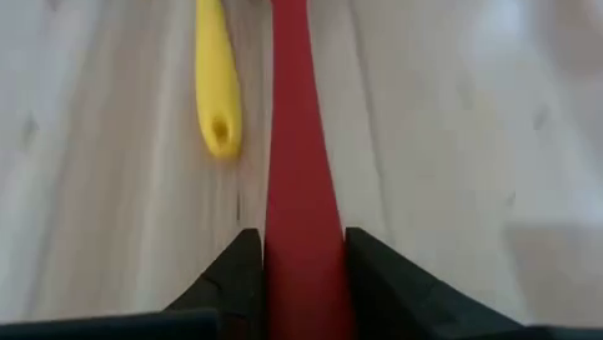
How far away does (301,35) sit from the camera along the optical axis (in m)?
0.141

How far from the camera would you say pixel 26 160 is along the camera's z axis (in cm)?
14.7

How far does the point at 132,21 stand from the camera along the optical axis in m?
0.187

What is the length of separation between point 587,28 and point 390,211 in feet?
0.509

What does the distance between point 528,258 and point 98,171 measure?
16.1 centimetres

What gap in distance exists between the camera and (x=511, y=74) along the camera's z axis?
0.192 metres

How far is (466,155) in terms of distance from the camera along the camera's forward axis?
168mm

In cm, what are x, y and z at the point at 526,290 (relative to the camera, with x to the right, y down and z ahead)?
(7.7, 4.2, 14.2)

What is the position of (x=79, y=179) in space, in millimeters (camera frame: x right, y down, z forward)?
(-83, 3, 146)

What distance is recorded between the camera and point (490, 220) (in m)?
0.154

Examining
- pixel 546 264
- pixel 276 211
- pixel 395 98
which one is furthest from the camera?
pixel 395 98

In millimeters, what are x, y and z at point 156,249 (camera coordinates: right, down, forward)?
(-50, 27, 136)

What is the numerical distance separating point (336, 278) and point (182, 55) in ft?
0.436

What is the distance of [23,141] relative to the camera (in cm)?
15.1

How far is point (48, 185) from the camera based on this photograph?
0.143 meters

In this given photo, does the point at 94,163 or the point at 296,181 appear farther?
the point at 94,163

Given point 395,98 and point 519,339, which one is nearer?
point 519,339

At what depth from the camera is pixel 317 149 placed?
4.27 inches

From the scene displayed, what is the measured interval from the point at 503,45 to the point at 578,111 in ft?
0.149

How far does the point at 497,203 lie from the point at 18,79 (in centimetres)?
20.2

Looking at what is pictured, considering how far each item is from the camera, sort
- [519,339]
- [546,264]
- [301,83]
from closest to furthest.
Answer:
1. [519,339]
2. [301,83]
3. [546,264]

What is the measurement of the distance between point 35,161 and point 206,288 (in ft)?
0.383

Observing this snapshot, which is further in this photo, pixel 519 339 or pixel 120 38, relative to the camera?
pixel 120 38
